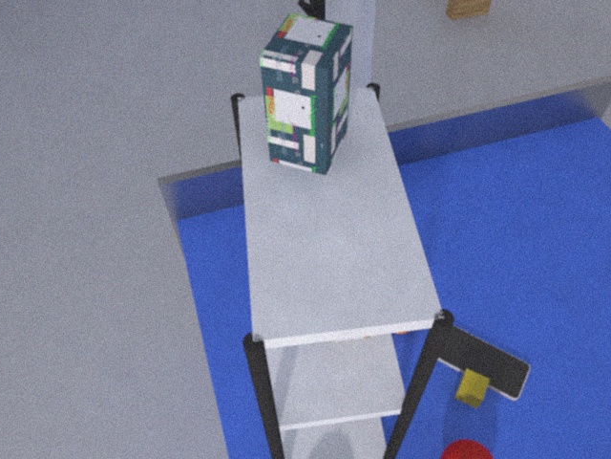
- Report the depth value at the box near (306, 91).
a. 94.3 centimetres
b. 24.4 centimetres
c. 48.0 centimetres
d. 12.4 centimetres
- c.
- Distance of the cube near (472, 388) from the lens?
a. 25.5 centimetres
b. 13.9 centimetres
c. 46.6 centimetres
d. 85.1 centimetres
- d.
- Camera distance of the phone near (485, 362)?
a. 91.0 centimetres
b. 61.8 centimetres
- a.
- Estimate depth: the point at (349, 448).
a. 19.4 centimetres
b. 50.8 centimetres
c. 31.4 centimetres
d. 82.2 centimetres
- d.
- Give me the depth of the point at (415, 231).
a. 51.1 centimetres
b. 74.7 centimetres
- a.
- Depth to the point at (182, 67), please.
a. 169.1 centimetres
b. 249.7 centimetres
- b.
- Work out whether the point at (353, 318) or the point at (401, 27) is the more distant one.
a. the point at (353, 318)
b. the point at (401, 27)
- b.
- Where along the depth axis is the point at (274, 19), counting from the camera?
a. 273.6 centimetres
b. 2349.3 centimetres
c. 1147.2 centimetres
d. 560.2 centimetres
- a.
